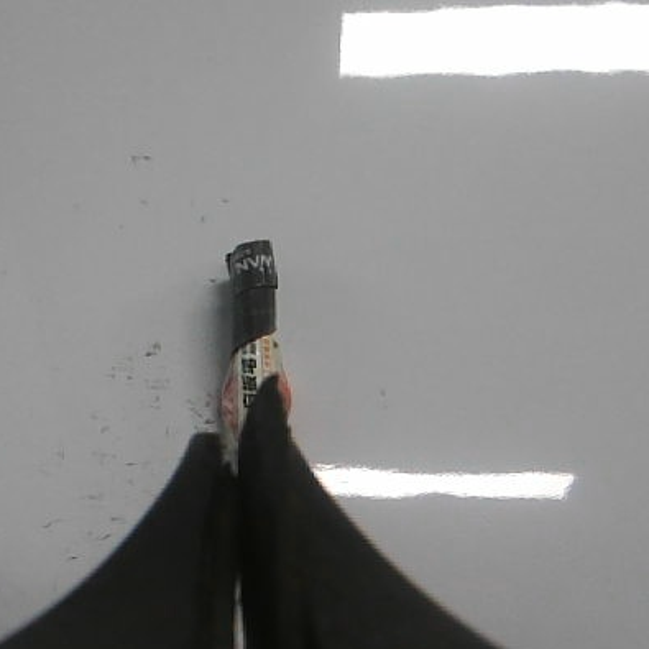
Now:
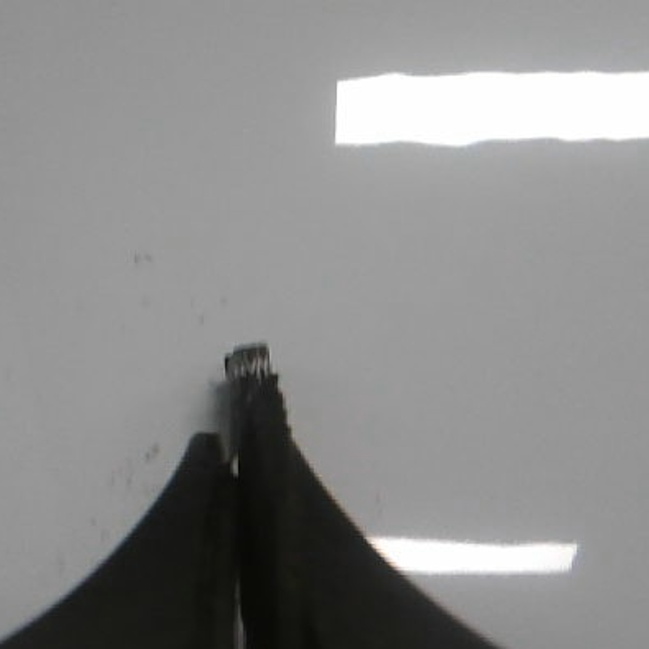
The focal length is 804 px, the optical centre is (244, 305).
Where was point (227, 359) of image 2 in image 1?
[229, 256]
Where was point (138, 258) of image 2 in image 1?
[136, 155]
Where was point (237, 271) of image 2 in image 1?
[239, 169]
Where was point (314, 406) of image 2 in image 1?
[319, 307]
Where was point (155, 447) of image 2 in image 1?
[155, 348]
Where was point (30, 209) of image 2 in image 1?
[22, 104]
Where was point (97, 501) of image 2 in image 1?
[97, 402]
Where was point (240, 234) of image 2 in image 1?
[242, 129]
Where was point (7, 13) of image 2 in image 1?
out of view
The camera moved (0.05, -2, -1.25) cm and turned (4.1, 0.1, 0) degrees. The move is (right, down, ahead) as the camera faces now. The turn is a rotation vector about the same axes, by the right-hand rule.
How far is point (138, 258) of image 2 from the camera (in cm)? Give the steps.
In image 1: (136, 155)
Lens distortion: small
With the camera's turn undone = (136, 155) rotated by (-4.1, -0.1, 0) degrees = (136, 214)
Shift in y = 214 - 258 = -44 px
Pixels from centre = 214 - 305 = -91 px
Depth = (focal length · move down - pixels from centre · move ahead) / shift = (804 · (-2) - (-91) · (-1.25)) / (-44) = (-1608 - 113.75) / (-44) = -1721.75 / (-44) = 39.1 cm
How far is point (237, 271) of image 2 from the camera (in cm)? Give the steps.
In image 1: (239, 169)
Lens distortion: small
With the camera's turn undone = (239, 169) rotated by (-4.1, -0.1, 0) degrees = (238, 228)
Shift in y = 228 - 271 = -43 px
Pixels from centre = 228 - 305 = -77 px
Depth = (focal length · move down - pixels from centre · move ahead) / shift = (804 · (-2) - (-77) · (-1.25)) / (-43) = (-1608 - 96.25) / (-43) = -1704.25 / (-43) = 39.6 cm
